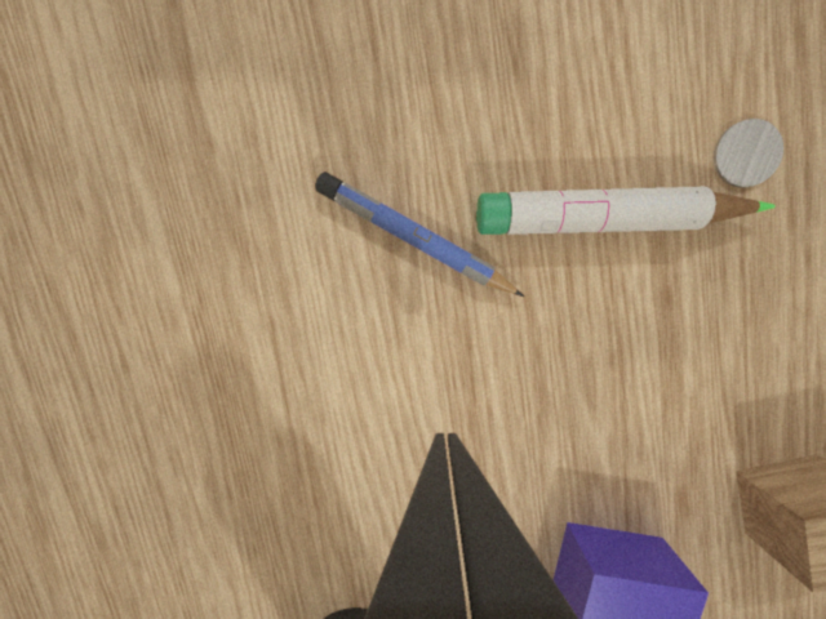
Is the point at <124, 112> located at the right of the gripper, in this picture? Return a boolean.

false

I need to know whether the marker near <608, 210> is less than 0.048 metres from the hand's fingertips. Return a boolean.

false

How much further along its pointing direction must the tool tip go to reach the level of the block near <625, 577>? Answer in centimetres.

Approx. 1 centimetre.

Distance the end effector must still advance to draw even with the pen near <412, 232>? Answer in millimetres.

27 millimetres or so.

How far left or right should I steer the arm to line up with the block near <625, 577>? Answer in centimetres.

About 7 centimetres right, I think.

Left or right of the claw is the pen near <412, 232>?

Left!

